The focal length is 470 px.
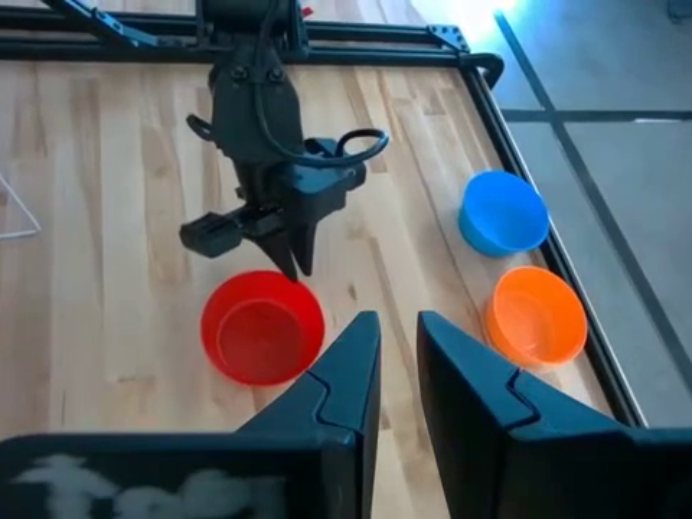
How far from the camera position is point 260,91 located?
357 mm

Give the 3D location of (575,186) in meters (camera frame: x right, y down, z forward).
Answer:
(1.000, -0.317, 1.997)

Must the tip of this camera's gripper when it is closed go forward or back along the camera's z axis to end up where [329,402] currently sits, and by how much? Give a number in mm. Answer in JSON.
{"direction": "back", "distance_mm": 42}

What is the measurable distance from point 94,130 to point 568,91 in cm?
234.3

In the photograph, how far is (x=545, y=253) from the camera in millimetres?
626

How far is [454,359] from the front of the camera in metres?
0.082

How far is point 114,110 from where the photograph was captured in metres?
0.592

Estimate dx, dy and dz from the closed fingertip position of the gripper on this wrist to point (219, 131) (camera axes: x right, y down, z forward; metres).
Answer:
(-0.112, -0.117, 0.259)

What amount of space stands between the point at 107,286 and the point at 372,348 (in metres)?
0.476

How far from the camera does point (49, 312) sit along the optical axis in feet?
1.536

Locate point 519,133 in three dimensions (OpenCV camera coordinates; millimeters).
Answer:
(783, -568, 2080)

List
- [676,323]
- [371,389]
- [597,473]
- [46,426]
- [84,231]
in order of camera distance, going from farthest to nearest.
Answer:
[676,323] → [84,231] → [46,426] → [371,389] → [597,473]

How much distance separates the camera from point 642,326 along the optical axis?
1724 millimetres

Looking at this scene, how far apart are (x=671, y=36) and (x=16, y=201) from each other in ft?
11.524

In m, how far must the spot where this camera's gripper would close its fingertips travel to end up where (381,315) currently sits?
0.436

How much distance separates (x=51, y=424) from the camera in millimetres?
425

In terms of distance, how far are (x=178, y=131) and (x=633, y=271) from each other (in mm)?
1863

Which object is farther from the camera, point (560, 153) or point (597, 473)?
point (560, 153)

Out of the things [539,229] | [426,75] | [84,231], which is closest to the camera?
[84,231]

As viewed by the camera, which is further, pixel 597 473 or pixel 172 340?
pixel 172 340

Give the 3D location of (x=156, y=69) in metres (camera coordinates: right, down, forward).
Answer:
(-0.254, -0.254, 0.636)

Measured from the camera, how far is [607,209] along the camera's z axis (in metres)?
1.974

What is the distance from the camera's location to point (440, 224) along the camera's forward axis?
0.619 meters

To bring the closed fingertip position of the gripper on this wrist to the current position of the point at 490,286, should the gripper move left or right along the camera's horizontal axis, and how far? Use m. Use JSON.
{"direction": "right", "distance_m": 0.170}

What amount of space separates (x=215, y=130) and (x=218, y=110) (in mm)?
16

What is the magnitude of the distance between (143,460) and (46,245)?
0.550 m

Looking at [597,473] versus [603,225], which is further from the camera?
[603,225]
